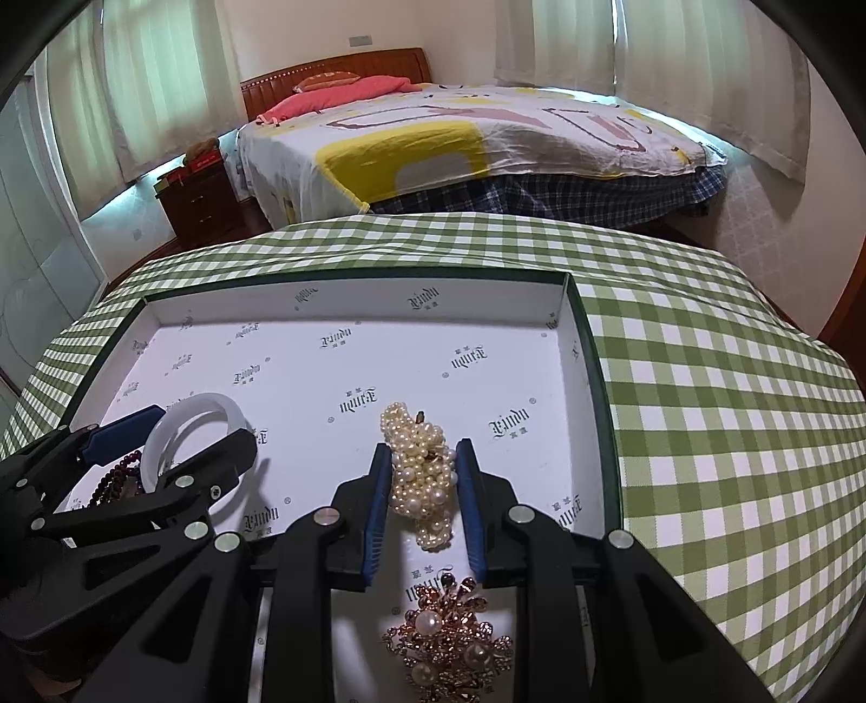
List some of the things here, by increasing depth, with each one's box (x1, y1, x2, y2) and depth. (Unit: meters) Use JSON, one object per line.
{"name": "white box", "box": [63, 268, 620, 703], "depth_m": 0.164}
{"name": "bed", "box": [238, 49, 725, 228], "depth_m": 0.386}
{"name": "brown wooden nightstand", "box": [156, 158, 244, 250], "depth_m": 1.470}

